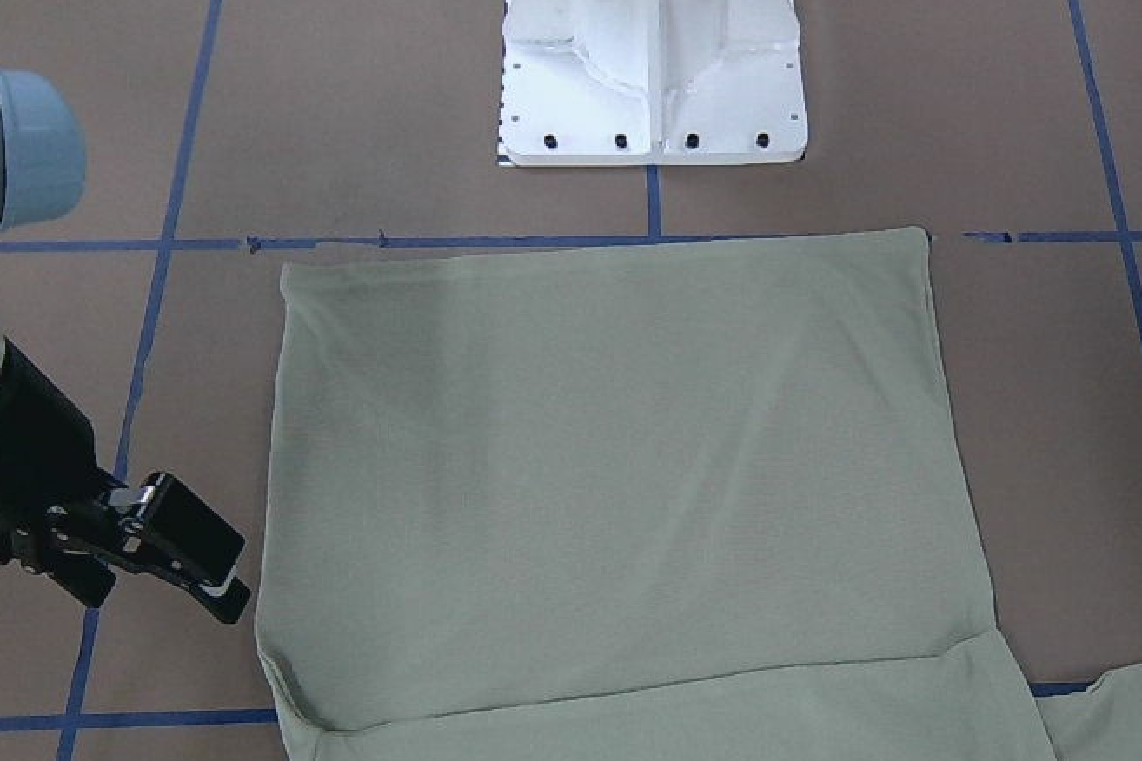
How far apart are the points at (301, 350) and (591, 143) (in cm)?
30.0
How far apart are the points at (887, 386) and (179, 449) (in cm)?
53.8
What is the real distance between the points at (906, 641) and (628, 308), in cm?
35.0
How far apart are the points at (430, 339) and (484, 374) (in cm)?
5.6
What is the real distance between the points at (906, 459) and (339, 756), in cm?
45.9
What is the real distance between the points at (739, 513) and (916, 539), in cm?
13.3
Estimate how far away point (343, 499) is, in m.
0.884
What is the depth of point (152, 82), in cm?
105.0
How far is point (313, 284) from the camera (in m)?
0.960
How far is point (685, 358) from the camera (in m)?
0.950
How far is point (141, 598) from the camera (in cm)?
84.8
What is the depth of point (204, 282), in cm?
96.3
